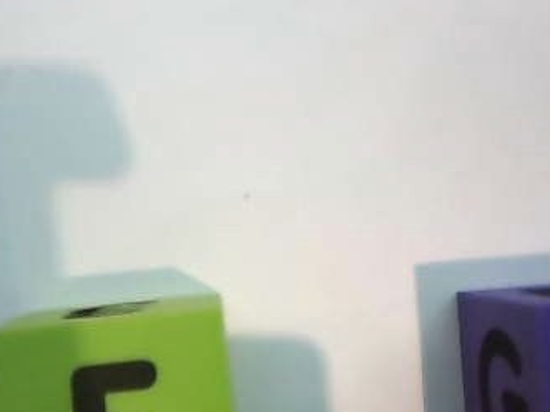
- the point at (265, 153) camera range: 0.198 metres
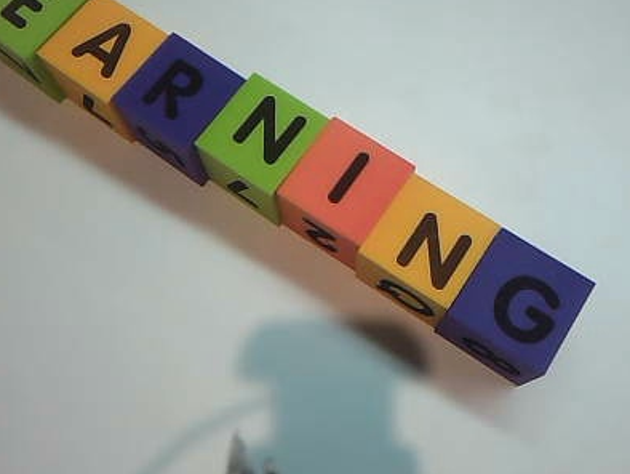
- the point at (578, 409) camera range: 0.372 metres
